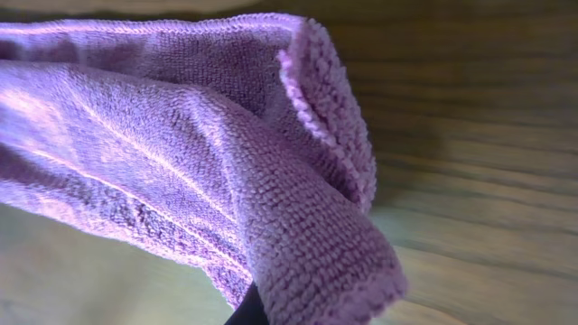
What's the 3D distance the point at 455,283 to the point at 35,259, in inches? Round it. 14
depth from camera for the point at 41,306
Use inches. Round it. 13
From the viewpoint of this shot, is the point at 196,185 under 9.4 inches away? Yes.
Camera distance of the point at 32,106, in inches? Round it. 6
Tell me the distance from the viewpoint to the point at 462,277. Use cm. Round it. 12
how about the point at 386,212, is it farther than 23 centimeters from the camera No.
